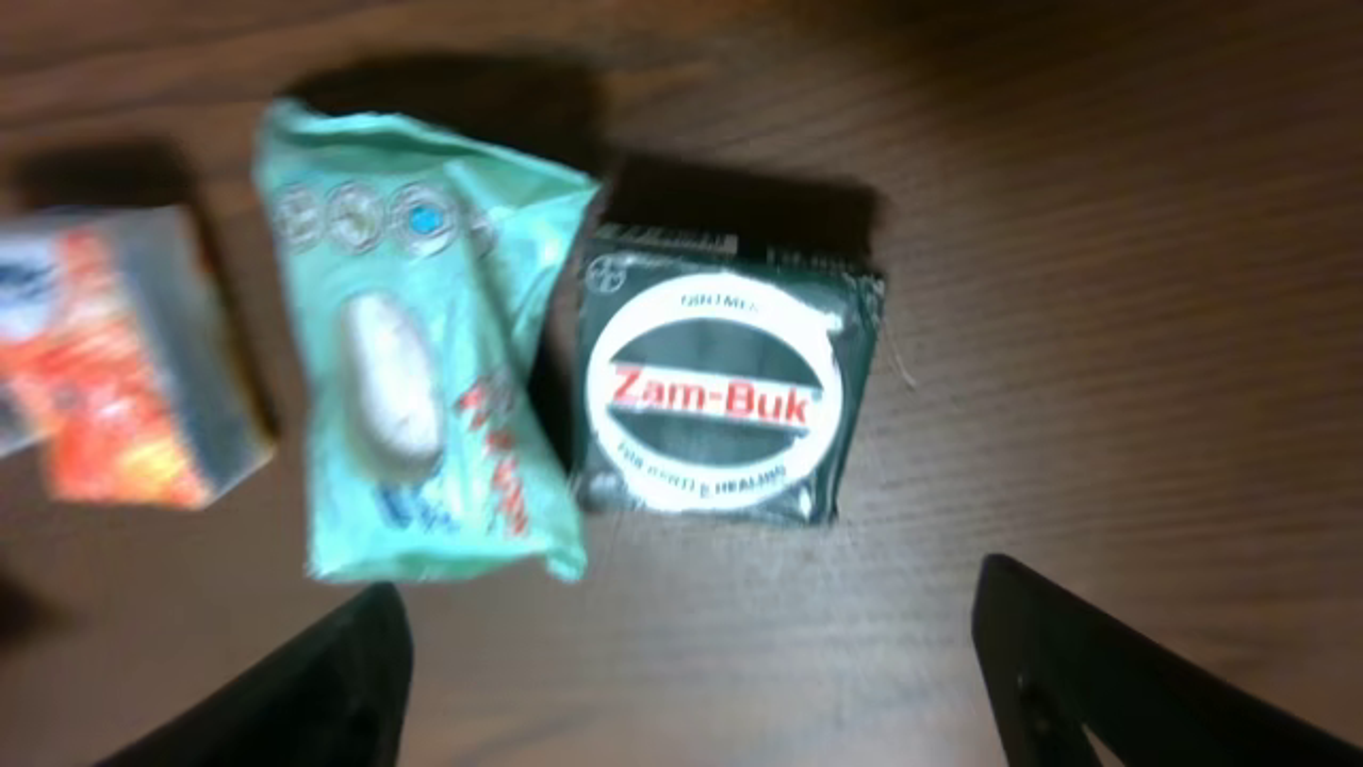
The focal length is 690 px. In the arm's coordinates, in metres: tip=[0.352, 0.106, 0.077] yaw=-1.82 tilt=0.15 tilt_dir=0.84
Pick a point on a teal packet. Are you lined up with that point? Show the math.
Teal packet: pixel (422, 220)
Spot straight below the gripper: (715, 437)
Gap right in the picture ≈ -0.059 m
Gap up in the picture ≈ 0.047 m
Picture right, in the arm's axes = (cos(yaw), sin(yaw)) = (cos(-1.82), sin(-1.82)) = (-0.247, -0.969)
Picture up, in the arm's axes = (-sin(yaw), cos(yaw)) = (0.969, -0.247)
Move = gap right × picture right + gap up × picture up = -0.059 × (-0.247, -0.969) + 0.047 × (0.969, -0.247) = (0.060, 0.046) m
New position = tip + move = (0.352, 0.106) + (0.060, 0.046) = (0.412, 0.152) m
Distance to move = √(0.060² + 0.046²) = 0.076 m
Lined up (within 0.02 m)? 0.076 ≥ 0.02, so no
